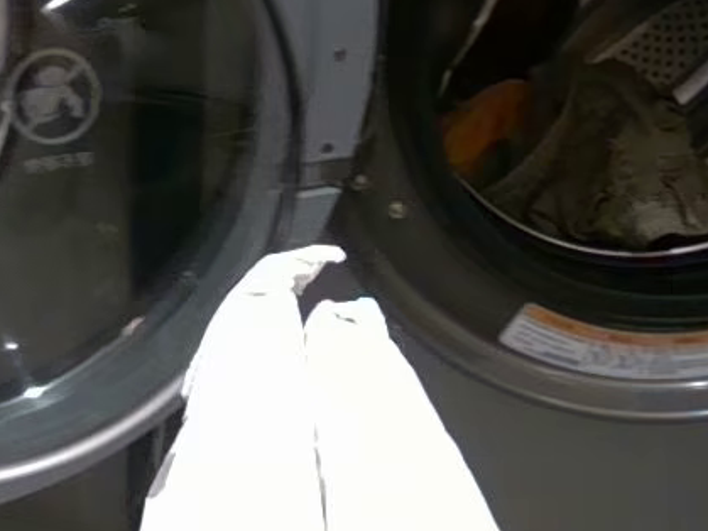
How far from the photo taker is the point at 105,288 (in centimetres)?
68.0

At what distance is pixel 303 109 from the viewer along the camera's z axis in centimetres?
68.4

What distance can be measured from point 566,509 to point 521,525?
0.130 feet

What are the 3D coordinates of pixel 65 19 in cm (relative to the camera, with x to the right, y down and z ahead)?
(-15.6, -13.1, 58.9)

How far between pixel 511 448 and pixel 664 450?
0.394 feet

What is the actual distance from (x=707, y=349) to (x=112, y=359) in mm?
469

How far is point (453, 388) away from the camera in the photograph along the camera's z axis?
0.865 metres

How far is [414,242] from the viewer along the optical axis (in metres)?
0.840

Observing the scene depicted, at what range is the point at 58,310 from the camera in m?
0.669

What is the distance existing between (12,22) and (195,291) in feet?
0.651

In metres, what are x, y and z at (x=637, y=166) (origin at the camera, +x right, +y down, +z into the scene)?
(0.227, -0.078, 0.960)

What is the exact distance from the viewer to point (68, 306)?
2.202 ft

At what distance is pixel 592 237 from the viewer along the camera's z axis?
3.137 feet

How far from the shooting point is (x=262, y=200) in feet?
2.272

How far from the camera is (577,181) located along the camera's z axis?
0.972m

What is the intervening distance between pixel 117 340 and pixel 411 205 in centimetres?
25.0

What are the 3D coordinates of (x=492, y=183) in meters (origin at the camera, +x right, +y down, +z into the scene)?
(0.112, -0.067, 0.971)
